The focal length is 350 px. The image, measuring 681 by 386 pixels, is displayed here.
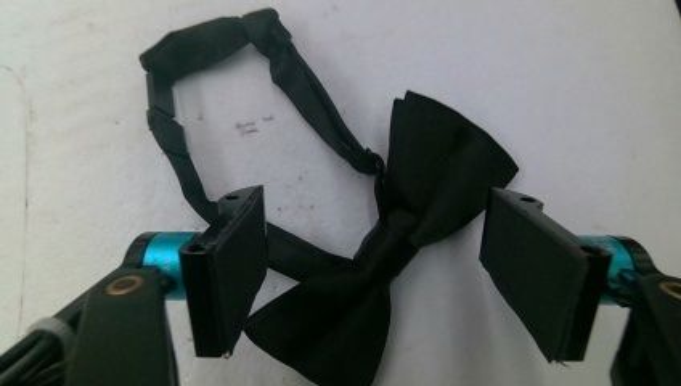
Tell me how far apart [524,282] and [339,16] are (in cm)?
12.0

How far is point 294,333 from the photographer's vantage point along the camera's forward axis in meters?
0.109

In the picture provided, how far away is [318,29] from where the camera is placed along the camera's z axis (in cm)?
14.2

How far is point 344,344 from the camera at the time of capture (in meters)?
0.110

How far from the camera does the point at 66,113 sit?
0.152 meters

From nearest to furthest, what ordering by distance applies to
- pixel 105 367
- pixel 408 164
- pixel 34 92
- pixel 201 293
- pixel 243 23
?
pixel 105 367, pixel 201 293, pixel 408 164, pixel 243 23, pixel 34 92

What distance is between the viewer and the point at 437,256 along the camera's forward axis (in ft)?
0.404

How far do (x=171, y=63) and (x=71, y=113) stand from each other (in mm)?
56

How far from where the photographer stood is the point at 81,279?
0.140 metres

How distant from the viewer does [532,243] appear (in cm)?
7.6

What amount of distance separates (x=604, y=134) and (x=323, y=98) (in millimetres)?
100

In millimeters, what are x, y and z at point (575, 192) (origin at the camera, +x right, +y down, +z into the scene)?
(82, 0, 120)

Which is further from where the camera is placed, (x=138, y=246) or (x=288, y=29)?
(x=288, y=29)

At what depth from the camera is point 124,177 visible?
0.472ft

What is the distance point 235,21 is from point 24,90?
107 mm

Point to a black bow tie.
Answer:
(426, 179)

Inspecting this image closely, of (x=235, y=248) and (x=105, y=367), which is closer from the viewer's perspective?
(x=105, y=367)

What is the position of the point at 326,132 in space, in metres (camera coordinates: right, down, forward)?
(-0.005, -0.022, 0.127)
